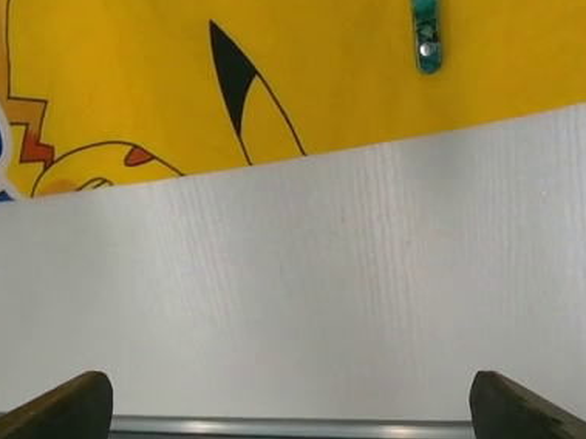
Measured sideways from the fingers, the position of the yellow cloth at x=79, y=20 is 0.124 meters left.
To be level with the yellow cloth at x=79, y=20, the gripper must still advance 0.263 meters.
